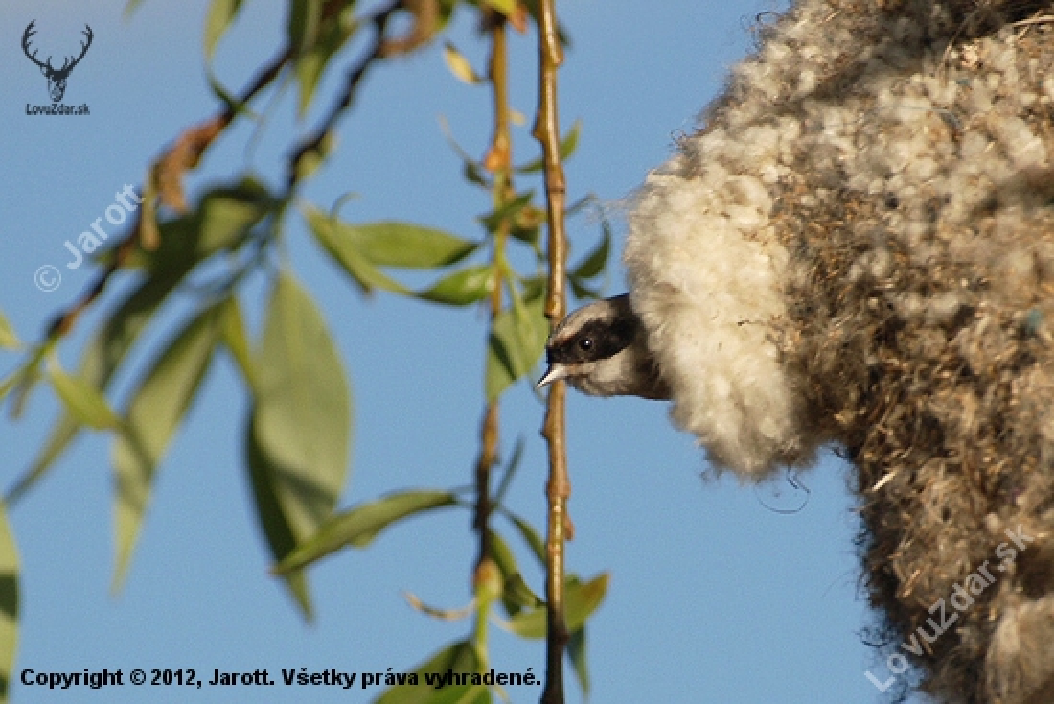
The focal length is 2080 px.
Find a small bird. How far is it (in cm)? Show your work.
Location: (604, 352)
Edge pixels: (552, 330), (667, 386)
Span in the image = sqrt((667 - 552)**2 + (386 - 330)**2) = 128 px
Real span ~ 2.5 cm
Distance = focal length * real span / span in the image = 2080 * 2.5 / 128 = 40.6 cm
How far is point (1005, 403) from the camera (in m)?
0.34
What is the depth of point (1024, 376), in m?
0.33
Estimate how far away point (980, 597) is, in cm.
34.1
